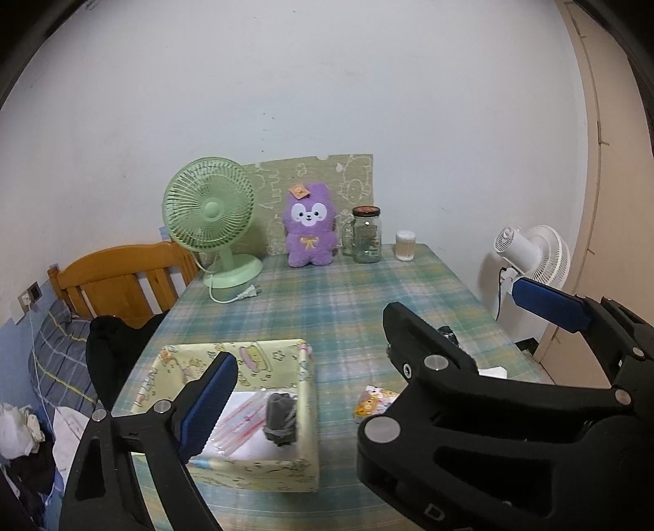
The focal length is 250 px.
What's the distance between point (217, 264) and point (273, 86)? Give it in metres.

Around 0.524 m.

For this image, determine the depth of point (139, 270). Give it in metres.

Around 0.696 m.

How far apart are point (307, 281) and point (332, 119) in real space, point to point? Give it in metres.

Best guess: 0.438 m.

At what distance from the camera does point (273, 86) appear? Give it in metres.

That's 0.499 m.

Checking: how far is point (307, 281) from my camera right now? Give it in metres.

It's about 0.595 m away.

